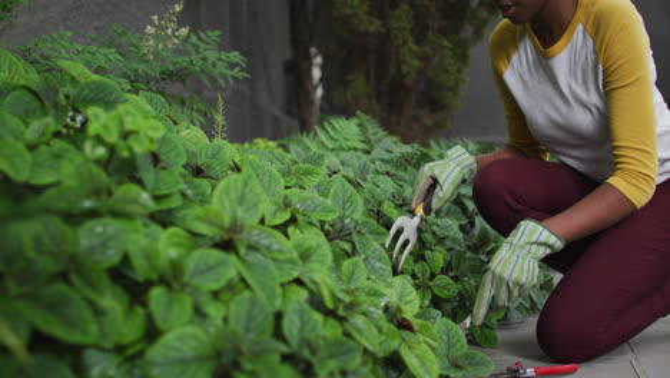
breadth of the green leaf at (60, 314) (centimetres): 5.2
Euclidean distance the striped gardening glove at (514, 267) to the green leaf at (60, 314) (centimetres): 71.0
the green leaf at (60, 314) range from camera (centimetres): 80.7
